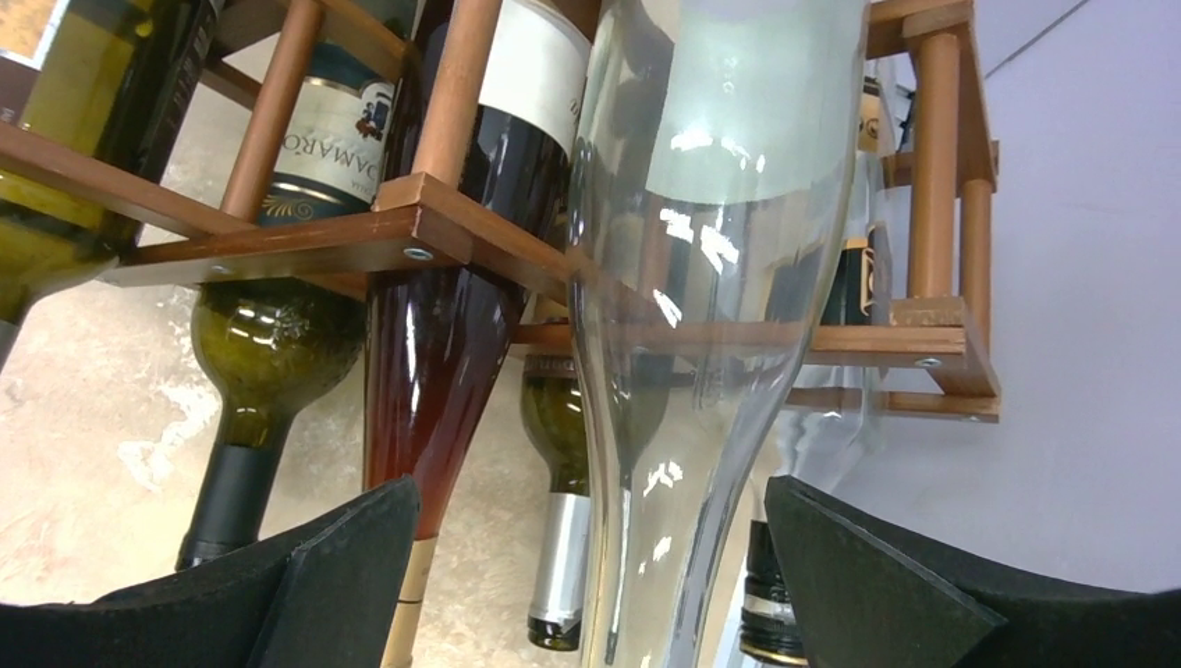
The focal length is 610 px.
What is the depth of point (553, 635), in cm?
27.5
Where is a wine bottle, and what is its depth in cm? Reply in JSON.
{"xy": [276, 327], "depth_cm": 26.6}
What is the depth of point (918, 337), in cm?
17.9
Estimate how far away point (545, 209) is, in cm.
23.4
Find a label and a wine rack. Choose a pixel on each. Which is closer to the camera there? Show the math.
Label: pixel (559, 587), depth ≈ 27.8 cm
Wine rack: pixel (428, 228), depth ≈ 15.2 cm
Comparison: 15.2 < 27.8
Answer: wine rack
